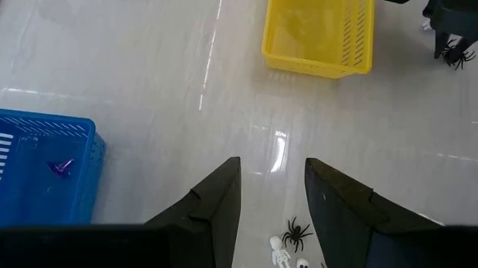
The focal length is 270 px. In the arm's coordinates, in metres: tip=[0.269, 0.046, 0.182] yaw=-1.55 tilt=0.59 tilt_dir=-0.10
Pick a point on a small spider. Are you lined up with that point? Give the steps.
Small spider: at (294, 234)
Spot straight below the gripper: (246, 180)
Gap right in the picture: about 0.050 m
Gap up in the picture: about -0.057 m
Picture right, in the arm's axes = (cos(yaw), sin(yaw)) = (cos(-1.55), sin(-1.55)) = (0.021, -1.000)
Picture up, in the arm's axes = (-sin(yaw), cos(yaw)) = (1.000, 0.021)
Move = gap right * picture right + gap up * picture up = 0.050 * (0.021, -1.000) + (-0.057) * (1.000, 0.021) = (-0.056, -0.051) m
Target = tip + move = (0.269, 0.046) + (-0.056, -0.051) = (0.213, -0.005) m
Length of the move = sqrt((-0.056)^2 + (-0.051)^2) = 0.076 m
Lined up (within 0.02 m)? 0.076 >= 0.02, so no
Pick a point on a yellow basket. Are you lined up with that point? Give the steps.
Yellow basket: at (319, 16)
Spot straight below the gripper: (246, 180)
Gap right in the picture: about 0.092 m
Gap up in the picture: about 0.203 m
Picture right, in the arm's axes = (cos(yaw), sin(yaw)) = (cos(-1.55), sin(-1.55)) = (0.021, -1.000)
Picture up, in the arm's axes = (-sin(yaw), cos(yaw)) = (1.000, 0.021)
Move = gap right * picture right + gap up * picture up = 0.092 * (0.021, -1.000) + 0.203 * (1.000, 0.021) = (0.205, -0.088) m
Target = tip + move = (0.269, 0.046) + (0.205, -0.088) = (0.474, -0.042) m
Length of the move = sqrt(0.205^2 + (-0.088)^2) = 0.223 m
Lined up (within 0.02 m)? 0.223 >= 0.02, so no
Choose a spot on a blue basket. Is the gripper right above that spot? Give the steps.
Blue basket: at (32, 197)
Spot straight below the gripper: (246, 180)
Gap right in the picture: about -0.218 m
Gap up in the picture: about -0.016 m
Picture right, in the arm's axes = (cos(yaw), sin(yaw)) = (cos(-1.55), sin(-1.55)) = (0.021, -1.000)
Picture up, in the arm's axes = (-sin(yaw), cos(yaw)) = (1.000, 0.021)
Move = gap right * picture right + gap up * picture up = -0.218 * (0.021, -1.000) + (-0.016) * (1.000, 0.021) = (-0.021, 0.218) m
Target = tip + move = (0.269, 0.046) + (-0.021, 0.218) = (0.248, 0.264) m
Length of the move = sqrt((-0.021)^2 + 0.218^2) = 0.219 m
Lined up (within 0.02 m)? 0.219 >= 0.02, so no
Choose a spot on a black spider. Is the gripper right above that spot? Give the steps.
Black spider: at (467, 57)
Spot straight below the gripper: (246, 180)
Gap right in the picture: about 0.291 m
Gap up in the picture: about 0.157 m
Picture right, in the arm's axes = (cos(yaw), sin(yaw)) = (cos(-1.55), sin(-1.55)) = (0.021, -1.000)
Picture up, in the arm's axes = (-sin(yaw), cos(yaw)) = (1.000, 0.021)
Move = gap right * picture right + gap up * picture up = 0.291 * (0.021, -1.000) + 0.157 * (1.000, 0.021) = (0.163, -0.288) m
Target = tip + move = (0.269, 0.046) + (0.163, -0.288) = (0.432, -0.242) m
Length of the move = sqrt(0.163^2 + (-0.288)^2) = 0.331 m
Lined up (within 0.02 m)? 0.331 >= 0.02, so no
